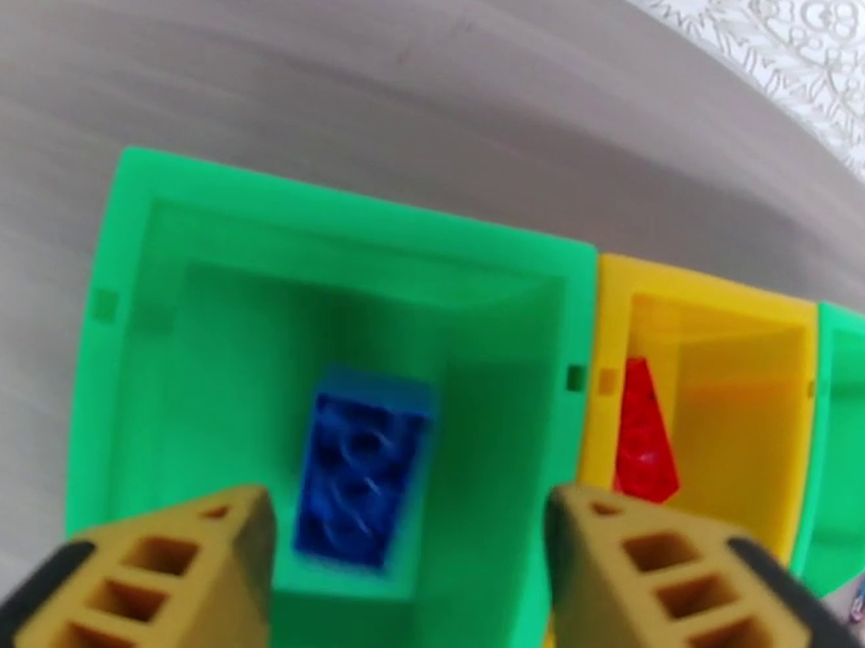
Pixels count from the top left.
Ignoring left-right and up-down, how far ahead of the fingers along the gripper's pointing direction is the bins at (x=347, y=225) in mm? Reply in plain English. 52 millimeters along the approach axis.
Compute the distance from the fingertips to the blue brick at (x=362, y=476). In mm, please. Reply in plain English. Estimated at 62 millimeters.
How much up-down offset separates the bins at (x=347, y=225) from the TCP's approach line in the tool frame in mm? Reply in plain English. 33 millimeters up.
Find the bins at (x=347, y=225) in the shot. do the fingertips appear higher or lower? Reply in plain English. The fingertips are lower in the shot.
